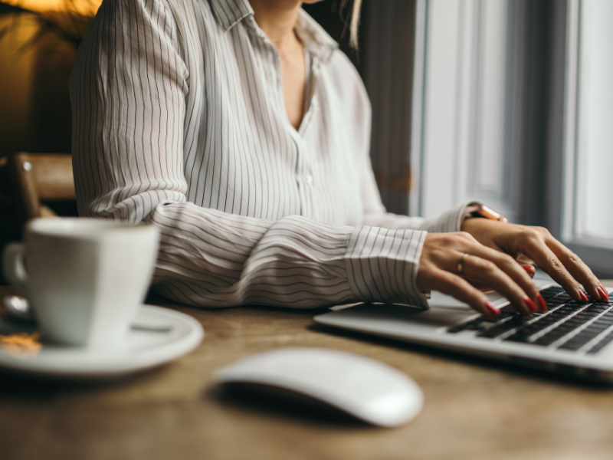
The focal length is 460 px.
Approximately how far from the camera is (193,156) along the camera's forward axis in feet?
2.49

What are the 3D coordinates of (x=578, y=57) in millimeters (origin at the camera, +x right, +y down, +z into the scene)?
(822, -519, 1389)

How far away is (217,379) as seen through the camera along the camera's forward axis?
298 mm

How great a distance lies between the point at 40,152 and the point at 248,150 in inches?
66.9

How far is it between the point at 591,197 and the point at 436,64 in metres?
0.72

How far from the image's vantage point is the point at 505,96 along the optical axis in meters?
1.62

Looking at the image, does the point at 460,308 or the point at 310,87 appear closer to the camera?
the point at 460,308

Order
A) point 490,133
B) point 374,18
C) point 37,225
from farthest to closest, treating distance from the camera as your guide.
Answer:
point 374,18 → point 490,133 → point 37,225

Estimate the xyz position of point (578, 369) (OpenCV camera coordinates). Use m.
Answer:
(0.20, 0.10, 0.34)

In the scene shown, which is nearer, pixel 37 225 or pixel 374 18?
pixel 37 225

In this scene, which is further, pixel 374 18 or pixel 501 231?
pixel 374 18

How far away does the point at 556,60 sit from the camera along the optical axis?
144cm

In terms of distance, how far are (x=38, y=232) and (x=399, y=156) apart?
5.43 feet

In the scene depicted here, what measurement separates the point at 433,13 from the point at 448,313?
1525 mm

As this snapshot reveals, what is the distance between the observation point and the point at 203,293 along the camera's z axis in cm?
55

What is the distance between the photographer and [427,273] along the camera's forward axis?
0.47m

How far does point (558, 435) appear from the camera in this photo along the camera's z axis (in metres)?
0.26

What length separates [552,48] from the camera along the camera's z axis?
147 centimetres

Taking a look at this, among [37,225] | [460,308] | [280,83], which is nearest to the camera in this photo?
[37,225]

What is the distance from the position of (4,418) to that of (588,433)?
331 millimetres

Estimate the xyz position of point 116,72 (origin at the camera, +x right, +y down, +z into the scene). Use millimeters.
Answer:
(-257, -213, 623)

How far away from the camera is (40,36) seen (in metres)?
1.77

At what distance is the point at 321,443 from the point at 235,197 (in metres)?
0.56
